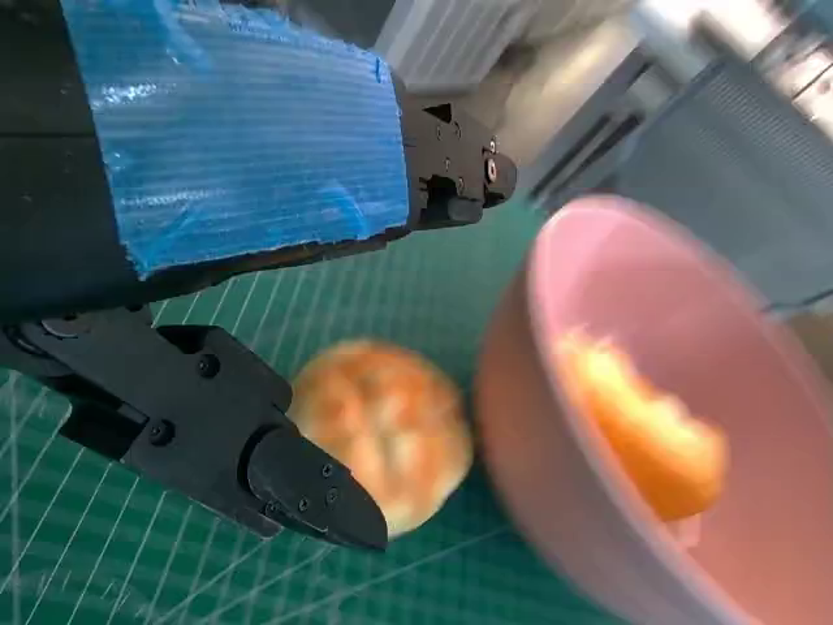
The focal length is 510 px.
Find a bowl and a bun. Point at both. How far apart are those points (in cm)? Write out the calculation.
Bowl: at (574, 521), depth ≈ 15.9 cm
Bun: at (383, 430), depth ≈ 17.0 cm
Difference across the image ≈ 6.6 cm
Depth difference = 17.0 − 15.9 = 1.1 cm
Distance = √(difference across the image² + depth difference²) = √(6.6² + 1.1²) = 6.7 cm
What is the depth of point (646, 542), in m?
0.14
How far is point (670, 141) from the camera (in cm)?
90.1
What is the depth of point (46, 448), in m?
0.16
